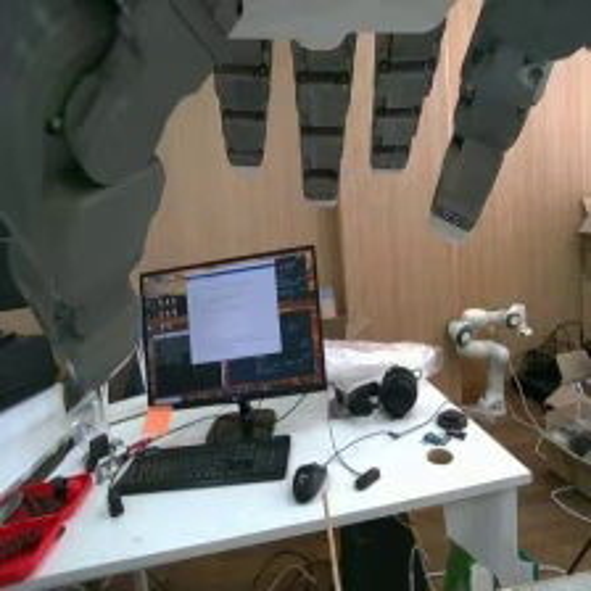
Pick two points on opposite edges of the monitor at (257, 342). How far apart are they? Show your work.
True span ≈ 52.4 cm
Opposite edges: (147, 352), (320, 337)
Span in the image = √((320 − 147)² + (352 − 337)²) = 174 px
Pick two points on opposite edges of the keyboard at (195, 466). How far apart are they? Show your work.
True span ≈ 42.1 cm
Opposite edges: (126, 473), (286, 457)
Span in the image = √((286 − 126)² + (473 − 457)²) = 161 px
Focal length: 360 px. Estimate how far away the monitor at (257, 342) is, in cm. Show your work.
Distance = focal length × true span / span in the image = 360 × 52.4 / 174 = 108.4 cm
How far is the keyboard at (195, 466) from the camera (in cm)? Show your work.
Distance = focal length × true span / span in the image = 360 × 42.1 / 161 = 94.1 cm
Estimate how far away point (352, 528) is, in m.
1.07
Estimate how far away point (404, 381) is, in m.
1.01
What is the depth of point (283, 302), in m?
1.05
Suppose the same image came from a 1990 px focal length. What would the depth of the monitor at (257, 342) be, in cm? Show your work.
Distance = focal length × true span / span in the image = 1990 × 52.4 / 174 = 599.3 cm
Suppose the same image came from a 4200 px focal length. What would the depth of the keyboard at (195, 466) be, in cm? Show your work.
Distance = focal length × true span / span in the image = 4200 × 42.1 / 161 = 1098.3 cm
